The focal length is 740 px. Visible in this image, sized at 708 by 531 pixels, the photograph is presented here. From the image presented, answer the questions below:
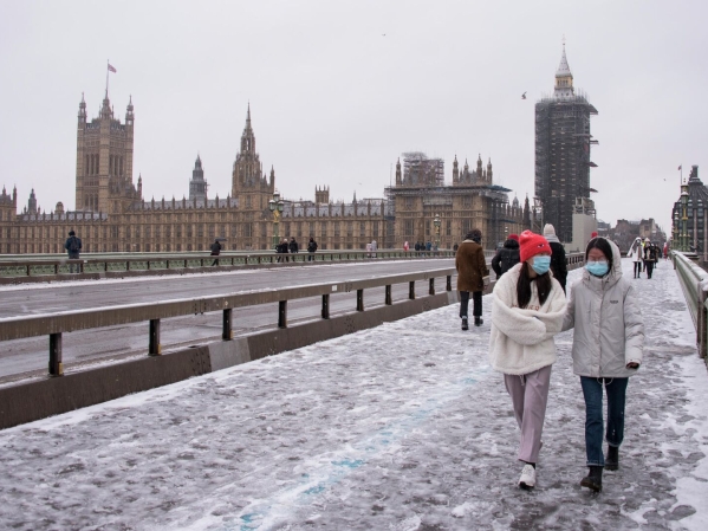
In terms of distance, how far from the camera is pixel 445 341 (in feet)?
41.1

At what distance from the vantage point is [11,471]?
5.49 meters

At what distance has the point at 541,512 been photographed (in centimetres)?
471

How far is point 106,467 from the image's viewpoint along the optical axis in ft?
18.5

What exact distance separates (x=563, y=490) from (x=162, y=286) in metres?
19.9

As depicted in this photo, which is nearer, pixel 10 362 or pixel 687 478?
pixel 687 478

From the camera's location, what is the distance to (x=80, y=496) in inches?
198

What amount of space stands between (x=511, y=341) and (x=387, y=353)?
19.3ft

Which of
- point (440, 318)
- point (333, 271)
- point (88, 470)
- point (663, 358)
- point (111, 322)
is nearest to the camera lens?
point (88, 470)

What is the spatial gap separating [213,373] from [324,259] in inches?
1564

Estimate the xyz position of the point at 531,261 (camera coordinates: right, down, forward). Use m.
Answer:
(1.30, -0.03, 5.36)

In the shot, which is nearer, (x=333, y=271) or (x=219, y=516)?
(x=219, y=516)

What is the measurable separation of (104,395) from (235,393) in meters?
1.36

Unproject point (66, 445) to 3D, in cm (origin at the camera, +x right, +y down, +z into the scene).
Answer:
(-235, 148, 620)

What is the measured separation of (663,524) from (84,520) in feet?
11.6

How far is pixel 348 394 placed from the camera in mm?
8247

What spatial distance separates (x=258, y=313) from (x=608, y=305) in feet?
35.7

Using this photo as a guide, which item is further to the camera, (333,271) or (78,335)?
(333,271)

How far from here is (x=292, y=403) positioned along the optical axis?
7787 mm

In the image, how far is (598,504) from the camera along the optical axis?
4840 millimetres

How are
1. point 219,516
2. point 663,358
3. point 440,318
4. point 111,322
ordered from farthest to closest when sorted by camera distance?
point 440,318
point 663,358
point 111,322
point 219,516

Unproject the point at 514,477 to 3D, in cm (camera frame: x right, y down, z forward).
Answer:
(119, 156, 541)

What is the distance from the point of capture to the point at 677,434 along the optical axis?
255 inches
